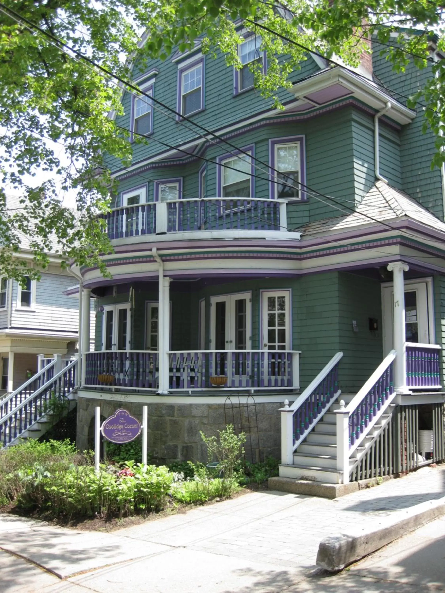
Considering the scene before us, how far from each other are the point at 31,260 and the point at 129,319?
9.46 m

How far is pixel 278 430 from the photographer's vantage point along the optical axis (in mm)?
12711

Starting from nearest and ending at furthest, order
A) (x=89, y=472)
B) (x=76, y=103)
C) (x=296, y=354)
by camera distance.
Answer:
1. (x=89, y=472)
2. (x=76, y=103)
3. (x=296, y=354)

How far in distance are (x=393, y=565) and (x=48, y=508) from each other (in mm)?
5650

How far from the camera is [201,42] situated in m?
13.0

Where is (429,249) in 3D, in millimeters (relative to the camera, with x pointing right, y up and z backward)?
(4315, 978, -12602)

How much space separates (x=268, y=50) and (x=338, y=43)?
3474 mm

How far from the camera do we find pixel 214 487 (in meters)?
10.1

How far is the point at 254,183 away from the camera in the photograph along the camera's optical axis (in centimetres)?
1512

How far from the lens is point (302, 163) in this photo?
14625mm

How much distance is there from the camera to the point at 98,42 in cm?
1199

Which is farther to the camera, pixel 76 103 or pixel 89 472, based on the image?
pixel 76 103

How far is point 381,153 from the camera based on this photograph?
582 inches

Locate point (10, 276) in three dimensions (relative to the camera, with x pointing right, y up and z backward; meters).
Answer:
(-4.66, 0.44, -13.27)

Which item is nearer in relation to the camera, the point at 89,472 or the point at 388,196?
the point at 89,472

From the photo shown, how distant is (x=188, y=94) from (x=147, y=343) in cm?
743

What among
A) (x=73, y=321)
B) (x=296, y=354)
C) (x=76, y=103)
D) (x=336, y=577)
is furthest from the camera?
(x=73, y=321)

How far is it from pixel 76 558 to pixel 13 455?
16.5 ft

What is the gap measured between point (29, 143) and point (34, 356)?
15725mm

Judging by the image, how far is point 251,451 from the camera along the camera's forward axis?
485 inches

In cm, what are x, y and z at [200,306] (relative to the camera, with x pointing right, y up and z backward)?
(-58, -28, -1603)

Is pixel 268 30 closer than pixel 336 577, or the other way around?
pixel 336 577

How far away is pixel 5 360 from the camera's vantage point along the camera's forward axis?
27203 mm
